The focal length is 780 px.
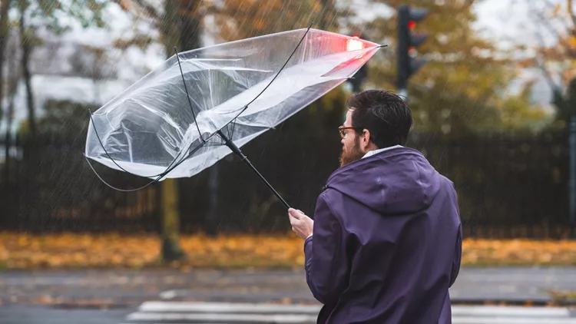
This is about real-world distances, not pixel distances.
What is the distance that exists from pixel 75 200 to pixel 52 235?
34.6 inches

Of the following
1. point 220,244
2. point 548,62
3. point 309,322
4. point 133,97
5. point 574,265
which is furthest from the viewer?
point 548,62

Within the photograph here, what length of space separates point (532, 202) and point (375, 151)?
1427cm

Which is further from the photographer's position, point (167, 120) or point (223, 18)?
point (223, 18)

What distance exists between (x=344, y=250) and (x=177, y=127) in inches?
44.6

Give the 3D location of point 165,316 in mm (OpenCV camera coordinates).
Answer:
(-1365, 1724, 8648)

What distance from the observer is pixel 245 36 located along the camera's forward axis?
13.7 meters

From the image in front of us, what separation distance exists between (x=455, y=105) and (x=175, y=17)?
9433mm

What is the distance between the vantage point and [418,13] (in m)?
11.0

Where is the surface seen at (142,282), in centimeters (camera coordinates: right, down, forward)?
(-209, 173, 1116)

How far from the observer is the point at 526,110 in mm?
30062

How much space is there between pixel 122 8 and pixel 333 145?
572 centimetres

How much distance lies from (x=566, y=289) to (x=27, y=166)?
11.7m

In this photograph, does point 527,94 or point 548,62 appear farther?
point 527,94

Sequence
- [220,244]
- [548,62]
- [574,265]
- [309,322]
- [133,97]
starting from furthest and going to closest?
[548,62], [220,244], [574,265], [309,322], [133,97]

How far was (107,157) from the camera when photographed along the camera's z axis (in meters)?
3.34

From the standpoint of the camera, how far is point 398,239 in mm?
2447

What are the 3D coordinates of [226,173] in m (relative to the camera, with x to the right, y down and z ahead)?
(-1.30, 0.25, 16.30)

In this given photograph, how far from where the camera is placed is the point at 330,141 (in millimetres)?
16156

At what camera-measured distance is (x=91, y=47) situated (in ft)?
53.1

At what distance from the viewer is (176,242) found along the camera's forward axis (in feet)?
42.3

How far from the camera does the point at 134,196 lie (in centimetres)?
1655

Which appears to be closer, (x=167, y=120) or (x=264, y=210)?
(x=167, y=120)
